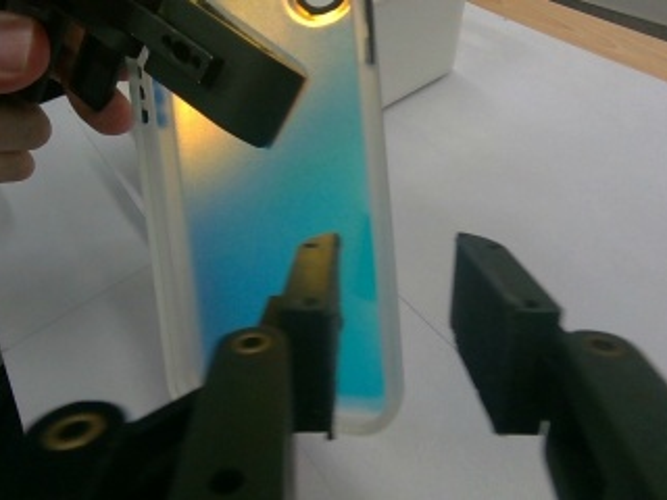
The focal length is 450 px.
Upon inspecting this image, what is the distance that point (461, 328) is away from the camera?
9.6 centimetres

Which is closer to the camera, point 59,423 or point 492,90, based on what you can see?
point 59,423

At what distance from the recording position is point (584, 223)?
277 mm

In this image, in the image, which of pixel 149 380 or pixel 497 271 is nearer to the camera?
pixel 497 271

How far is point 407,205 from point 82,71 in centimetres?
20.4

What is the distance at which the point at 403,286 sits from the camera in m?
0.266

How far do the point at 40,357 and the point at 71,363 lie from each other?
0.021m

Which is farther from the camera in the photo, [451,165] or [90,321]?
[451,165]

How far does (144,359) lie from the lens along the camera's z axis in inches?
10.14

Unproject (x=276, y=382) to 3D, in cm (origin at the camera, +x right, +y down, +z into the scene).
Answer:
(-0.8, 1.9, 6.5)

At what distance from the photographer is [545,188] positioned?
0.299 metres

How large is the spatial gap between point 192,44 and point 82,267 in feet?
0.785

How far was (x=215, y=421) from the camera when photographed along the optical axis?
0.058 metres

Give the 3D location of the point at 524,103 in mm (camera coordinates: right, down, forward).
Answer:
(155, -119, 358)

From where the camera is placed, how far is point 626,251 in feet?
0.857

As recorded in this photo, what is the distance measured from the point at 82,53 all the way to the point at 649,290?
0.287 m

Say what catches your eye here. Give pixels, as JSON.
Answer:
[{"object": "case", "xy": [269, 228]}]

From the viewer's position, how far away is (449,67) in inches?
15.04
